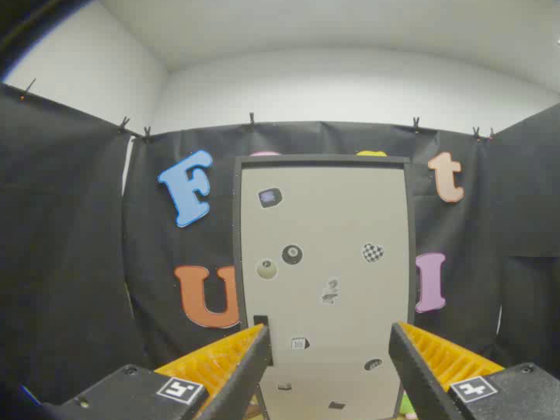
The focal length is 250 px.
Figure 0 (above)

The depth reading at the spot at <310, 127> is 1.135 m.
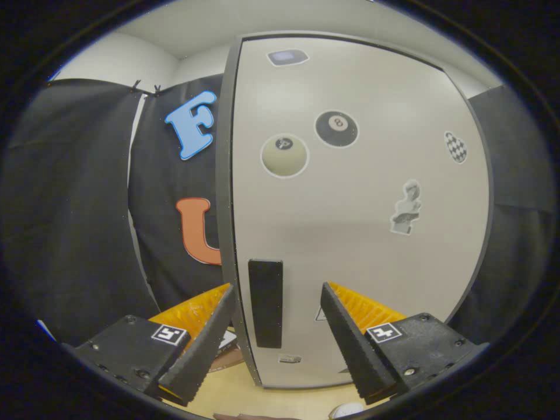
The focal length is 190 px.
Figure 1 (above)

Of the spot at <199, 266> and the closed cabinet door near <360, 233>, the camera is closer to the closed cabinet door near <360, 233>.
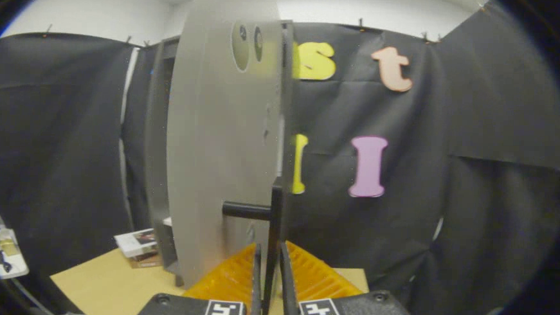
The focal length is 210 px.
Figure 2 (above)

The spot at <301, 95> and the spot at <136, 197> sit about 1.158 m from each other.
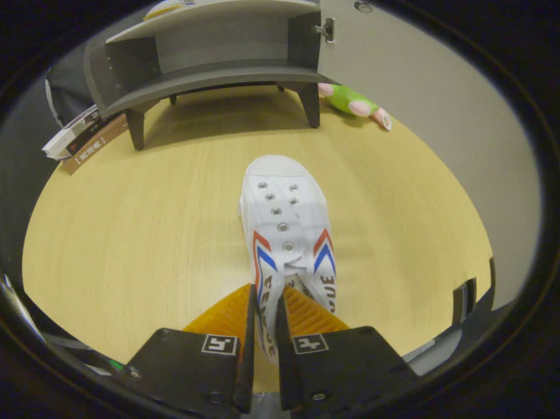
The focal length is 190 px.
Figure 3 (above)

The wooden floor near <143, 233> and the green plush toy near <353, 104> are 0.459 m apart.
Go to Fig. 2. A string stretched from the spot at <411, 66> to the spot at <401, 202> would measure 0.779 m.
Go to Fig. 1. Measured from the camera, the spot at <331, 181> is 0.179 m away.
